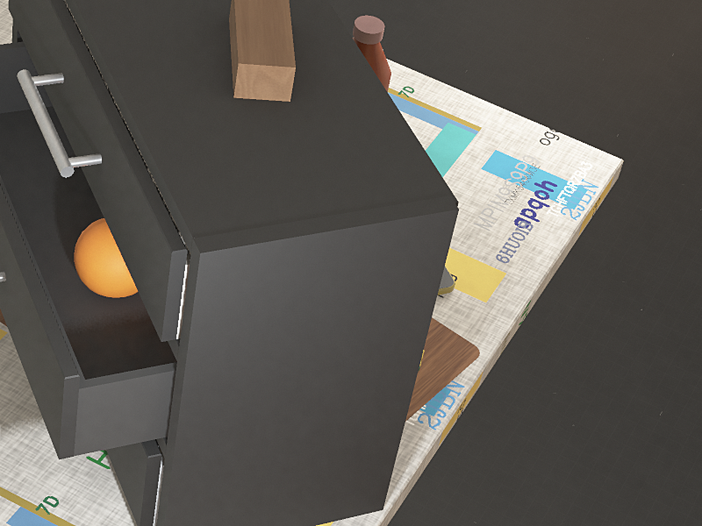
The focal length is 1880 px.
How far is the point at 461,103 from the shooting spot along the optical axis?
6.857 ft

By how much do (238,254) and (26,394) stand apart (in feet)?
1.354

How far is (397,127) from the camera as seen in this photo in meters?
1.468

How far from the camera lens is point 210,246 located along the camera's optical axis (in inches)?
52.57

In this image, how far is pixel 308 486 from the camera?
1.576 metres

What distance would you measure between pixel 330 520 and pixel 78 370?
0.996 feet

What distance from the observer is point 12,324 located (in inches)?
60.48

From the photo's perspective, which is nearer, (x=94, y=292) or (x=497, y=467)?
(x=94, y=292)

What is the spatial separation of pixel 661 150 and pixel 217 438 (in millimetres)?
2023

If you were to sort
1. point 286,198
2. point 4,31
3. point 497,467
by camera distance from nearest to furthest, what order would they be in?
point 286,198
point 4,31
point 497,467

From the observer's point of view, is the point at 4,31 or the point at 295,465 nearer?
the point at 295,465

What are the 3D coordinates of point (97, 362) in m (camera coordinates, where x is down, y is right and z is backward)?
(0.082, -0.207, -1.541)

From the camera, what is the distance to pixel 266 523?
1588 mm

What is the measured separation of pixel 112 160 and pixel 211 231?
14.7cm

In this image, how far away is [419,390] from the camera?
175.6 cm

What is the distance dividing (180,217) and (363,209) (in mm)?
136

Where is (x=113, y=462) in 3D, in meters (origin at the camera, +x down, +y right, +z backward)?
(0.170, -0.203, -1.606)

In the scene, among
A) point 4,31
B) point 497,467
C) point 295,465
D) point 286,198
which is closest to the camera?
point 286,198

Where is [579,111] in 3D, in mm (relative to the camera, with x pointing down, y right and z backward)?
(-274, 414, -3411)

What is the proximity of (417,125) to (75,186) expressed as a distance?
48.3cm

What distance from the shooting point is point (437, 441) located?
1723 mm

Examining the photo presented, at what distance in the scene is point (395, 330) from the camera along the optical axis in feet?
4.844
